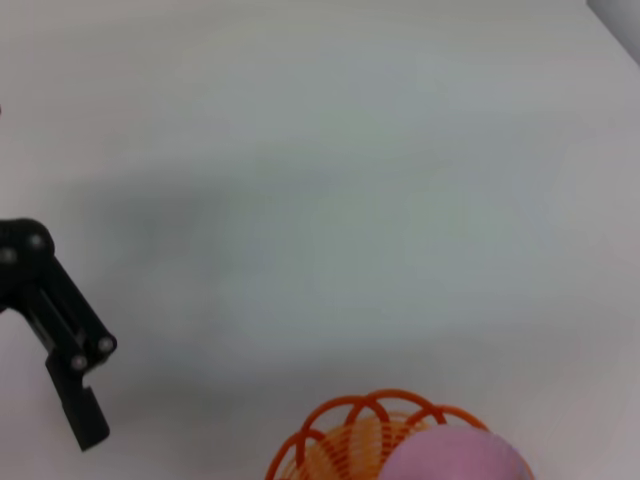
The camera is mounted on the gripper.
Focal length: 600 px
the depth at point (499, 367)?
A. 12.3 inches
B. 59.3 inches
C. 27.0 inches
A.
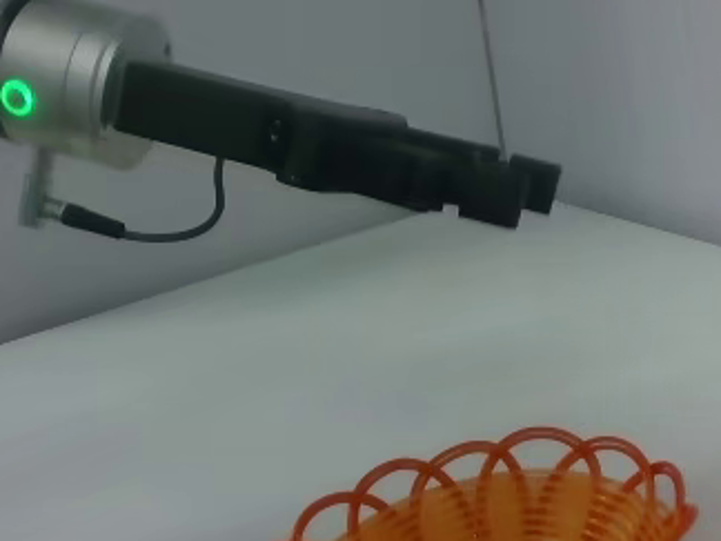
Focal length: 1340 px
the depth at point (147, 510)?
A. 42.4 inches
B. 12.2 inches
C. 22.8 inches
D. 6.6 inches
C.
